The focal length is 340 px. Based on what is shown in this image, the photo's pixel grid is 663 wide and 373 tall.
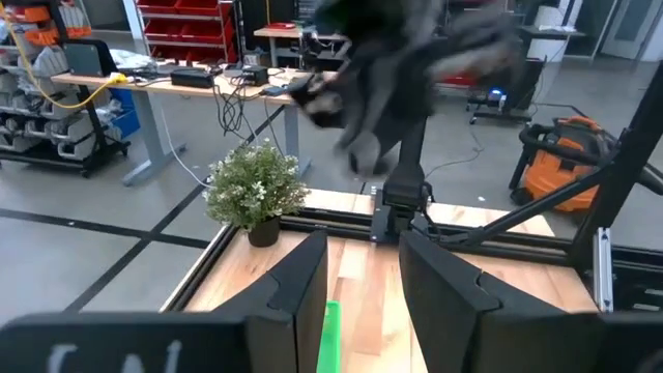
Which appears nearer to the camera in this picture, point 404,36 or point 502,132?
point 404,36

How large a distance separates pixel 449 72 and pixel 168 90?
2.173 metres

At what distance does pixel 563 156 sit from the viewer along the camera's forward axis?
2.173 meters

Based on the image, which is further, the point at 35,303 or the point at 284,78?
the point at 284,78

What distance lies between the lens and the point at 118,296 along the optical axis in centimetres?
165.0

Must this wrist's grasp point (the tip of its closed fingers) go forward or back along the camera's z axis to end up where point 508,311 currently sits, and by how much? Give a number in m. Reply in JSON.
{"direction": "back", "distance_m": 0.051}

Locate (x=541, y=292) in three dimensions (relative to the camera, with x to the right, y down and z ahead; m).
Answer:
(0.395, 0.197, 0.634)

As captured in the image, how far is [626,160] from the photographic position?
0.561 m

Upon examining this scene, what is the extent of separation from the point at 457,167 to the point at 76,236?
2.916m

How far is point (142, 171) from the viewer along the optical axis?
2.658 meters

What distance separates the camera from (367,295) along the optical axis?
0.620 meters

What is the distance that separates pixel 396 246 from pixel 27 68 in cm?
271.1

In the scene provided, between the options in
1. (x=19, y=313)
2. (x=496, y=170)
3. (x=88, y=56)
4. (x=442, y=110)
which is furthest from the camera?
(x=442, y=110)

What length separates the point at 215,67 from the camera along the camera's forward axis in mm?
2277

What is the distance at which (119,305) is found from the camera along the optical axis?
1.607m

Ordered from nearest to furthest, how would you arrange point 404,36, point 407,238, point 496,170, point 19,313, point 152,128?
point 407,238, point 404,36, point 19,313, point 152,128, point 496,170

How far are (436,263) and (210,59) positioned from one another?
5443mm

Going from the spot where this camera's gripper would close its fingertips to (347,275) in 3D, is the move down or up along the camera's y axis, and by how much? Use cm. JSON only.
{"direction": "down", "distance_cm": 15.0}

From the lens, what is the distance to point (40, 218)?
217.8cm

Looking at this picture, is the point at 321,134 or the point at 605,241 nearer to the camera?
the point at 605,241

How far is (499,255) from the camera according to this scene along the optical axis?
0.713 metres

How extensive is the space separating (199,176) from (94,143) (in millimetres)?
898

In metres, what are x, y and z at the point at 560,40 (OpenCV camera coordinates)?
(2.487, -1.629, 3.639)

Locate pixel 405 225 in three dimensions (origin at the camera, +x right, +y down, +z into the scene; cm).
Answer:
(15.4, 7.8, 72.5)

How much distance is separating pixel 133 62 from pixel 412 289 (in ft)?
9.111

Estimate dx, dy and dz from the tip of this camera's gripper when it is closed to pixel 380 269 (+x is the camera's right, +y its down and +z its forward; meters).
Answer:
(0.084, 0.144, 0.569)

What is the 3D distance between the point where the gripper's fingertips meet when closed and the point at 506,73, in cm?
18.4
